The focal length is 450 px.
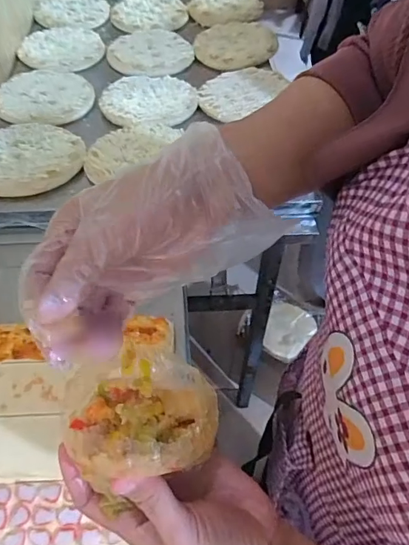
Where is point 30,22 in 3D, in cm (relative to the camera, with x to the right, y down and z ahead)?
(-48.1, -69.1, 116.3)

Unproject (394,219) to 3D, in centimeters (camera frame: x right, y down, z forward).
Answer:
(7.6, -2.2, 18.3)

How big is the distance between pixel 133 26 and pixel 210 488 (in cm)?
117.3

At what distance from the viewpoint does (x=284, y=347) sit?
1.132 metres

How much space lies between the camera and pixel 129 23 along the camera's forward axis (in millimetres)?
1150

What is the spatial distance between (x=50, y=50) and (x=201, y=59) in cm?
37.6

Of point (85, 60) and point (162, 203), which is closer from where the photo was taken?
point (162, 203)

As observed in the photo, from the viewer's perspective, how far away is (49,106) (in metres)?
0.875

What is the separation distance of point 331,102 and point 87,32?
41.00 inches

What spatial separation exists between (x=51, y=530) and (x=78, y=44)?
103.8 centimetres

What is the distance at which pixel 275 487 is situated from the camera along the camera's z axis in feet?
1.548

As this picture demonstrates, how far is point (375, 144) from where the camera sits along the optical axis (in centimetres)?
21.2

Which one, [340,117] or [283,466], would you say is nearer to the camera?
[340,117]

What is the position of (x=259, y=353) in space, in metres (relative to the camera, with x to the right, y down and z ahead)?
(0.129, 0.190, 1.095)

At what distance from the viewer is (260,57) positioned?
102.3 centimetres

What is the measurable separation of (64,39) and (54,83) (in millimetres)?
252

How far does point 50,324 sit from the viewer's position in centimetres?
20.9

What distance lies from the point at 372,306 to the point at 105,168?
607 mm

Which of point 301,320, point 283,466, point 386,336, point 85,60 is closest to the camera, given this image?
point 386,336

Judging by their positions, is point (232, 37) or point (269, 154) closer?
point (269, 154)

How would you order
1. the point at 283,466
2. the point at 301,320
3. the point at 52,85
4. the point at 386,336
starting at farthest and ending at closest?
the point at 301,320
the point at 52,85
the point at 283,466
the point at 386,336

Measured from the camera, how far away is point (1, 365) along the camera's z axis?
1.659 ft

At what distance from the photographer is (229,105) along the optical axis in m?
0.889
